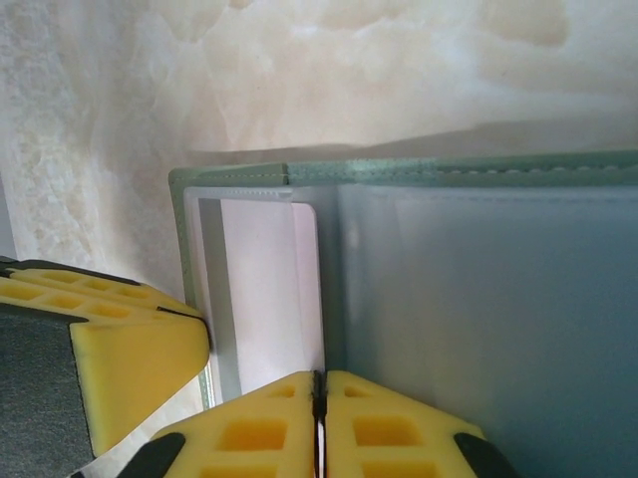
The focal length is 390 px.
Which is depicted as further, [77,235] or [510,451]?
[77,235]

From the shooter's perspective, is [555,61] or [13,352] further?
[13,352]

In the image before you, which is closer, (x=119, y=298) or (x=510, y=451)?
(x=510, y=451)

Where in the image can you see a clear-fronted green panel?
(498, 299)

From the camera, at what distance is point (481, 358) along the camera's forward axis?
71 millimetres

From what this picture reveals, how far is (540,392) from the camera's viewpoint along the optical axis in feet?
0.212

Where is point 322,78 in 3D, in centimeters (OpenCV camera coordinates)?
(0.1, -3.8, 9.0)

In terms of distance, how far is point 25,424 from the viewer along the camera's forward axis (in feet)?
0.308

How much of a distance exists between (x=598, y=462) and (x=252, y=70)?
0.368 feet

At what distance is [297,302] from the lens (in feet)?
0.341

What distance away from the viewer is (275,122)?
104mm

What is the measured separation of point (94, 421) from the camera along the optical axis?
0.320 ft

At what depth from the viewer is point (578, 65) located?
2.21 inches

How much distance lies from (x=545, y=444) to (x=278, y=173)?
0.270ft

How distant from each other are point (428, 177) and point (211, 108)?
0.079 metres

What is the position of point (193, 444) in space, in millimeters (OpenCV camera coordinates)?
(-20, 31, 61)

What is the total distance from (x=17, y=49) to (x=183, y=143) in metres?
0.254

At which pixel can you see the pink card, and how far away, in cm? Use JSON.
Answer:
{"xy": [269, 289], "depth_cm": 11.2}

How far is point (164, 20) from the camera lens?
0.441 feet
